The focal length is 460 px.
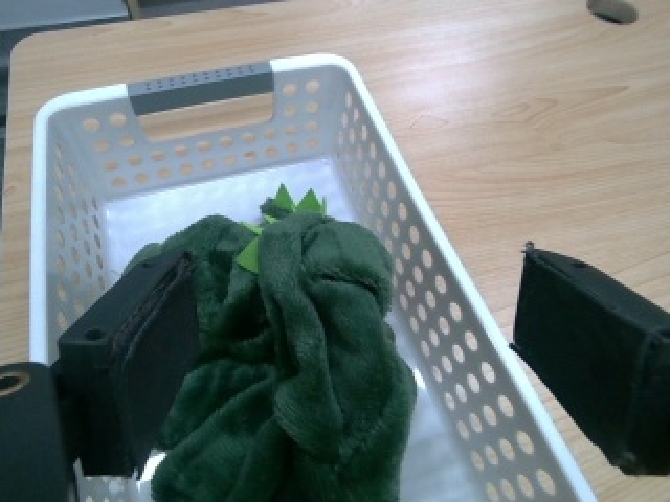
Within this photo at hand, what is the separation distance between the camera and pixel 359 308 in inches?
6.48

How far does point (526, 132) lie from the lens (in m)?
0.353

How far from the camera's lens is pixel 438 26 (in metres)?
0.418

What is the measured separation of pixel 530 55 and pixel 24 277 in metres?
0.427

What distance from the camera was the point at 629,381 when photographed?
0.072 meters

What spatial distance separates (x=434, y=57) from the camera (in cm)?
39.3

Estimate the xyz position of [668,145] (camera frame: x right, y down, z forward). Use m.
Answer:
(0.255, -0.081, 0.360)

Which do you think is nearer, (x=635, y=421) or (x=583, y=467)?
(x=635, y=421)

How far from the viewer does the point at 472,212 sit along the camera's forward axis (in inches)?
12.15

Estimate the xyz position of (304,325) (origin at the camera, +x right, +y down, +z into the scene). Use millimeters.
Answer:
(-11, 27, 162)

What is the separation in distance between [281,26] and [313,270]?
0.316 m

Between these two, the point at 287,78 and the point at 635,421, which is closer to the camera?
the point at 635,421

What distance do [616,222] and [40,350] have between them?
0.340 m

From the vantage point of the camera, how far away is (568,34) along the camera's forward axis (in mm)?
427

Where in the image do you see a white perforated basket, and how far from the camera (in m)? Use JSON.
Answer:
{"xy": [453, 314], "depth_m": 0.203}

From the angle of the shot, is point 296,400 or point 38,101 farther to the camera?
point 38,101

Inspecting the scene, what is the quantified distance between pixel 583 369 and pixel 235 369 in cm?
15.0

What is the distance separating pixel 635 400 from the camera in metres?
0.071
